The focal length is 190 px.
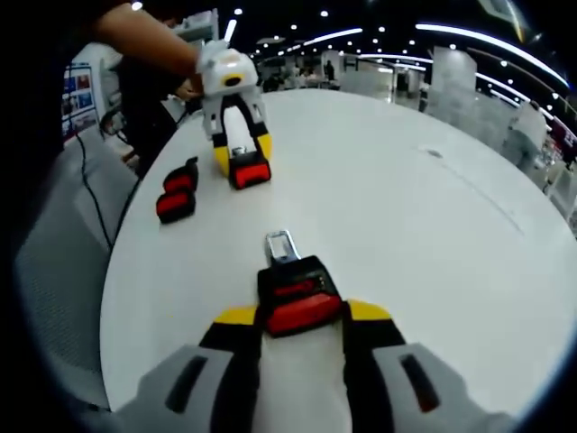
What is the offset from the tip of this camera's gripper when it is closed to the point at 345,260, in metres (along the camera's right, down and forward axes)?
(0.040, -0.029, 0.028)

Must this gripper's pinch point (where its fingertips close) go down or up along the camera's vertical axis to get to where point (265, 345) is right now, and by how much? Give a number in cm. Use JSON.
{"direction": "down", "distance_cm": 2.1}

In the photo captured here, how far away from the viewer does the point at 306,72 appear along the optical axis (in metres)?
4.136

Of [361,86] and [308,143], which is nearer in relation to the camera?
[308,143]

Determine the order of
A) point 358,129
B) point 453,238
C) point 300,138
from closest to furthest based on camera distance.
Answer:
1. point 453,238
2. point 300,138
3. point 358,129

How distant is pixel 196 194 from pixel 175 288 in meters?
0.150

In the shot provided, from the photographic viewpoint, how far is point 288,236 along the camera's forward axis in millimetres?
169

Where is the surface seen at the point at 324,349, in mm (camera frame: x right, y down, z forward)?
(20, 84, 102)

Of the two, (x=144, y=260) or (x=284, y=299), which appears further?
(x=144, y=260)

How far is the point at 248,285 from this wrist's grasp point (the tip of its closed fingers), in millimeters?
44

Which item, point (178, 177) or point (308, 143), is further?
point (308, 143)

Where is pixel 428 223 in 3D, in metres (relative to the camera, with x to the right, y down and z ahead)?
(0.152, 0.003, 0.176)

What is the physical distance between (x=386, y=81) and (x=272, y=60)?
3.286 metres

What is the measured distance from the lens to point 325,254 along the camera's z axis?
0.160 meters

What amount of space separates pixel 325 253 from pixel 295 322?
0.243ft

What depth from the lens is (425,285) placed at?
126mm

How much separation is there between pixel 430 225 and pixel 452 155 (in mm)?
325

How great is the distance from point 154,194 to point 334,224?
0.976 ft

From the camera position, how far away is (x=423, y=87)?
10.328ft

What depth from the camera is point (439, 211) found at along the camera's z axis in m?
0.188

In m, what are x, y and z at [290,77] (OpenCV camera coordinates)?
(-0.091, -4.037, 4.246)

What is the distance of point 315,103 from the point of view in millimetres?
698

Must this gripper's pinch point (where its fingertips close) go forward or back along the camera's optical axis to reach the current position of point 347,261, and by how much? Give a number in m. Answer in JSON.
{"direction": "forward", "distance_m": 0.027}

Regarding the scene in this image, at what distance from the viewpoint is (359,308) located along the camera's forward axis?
0.092 meters

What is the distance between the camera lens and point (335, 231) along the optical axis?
0.584 ft

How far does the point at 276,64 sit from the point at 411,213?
5.963m

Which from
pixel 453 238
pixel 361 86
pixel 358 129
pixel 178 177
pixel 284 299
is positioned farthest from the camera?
pixel 361 86
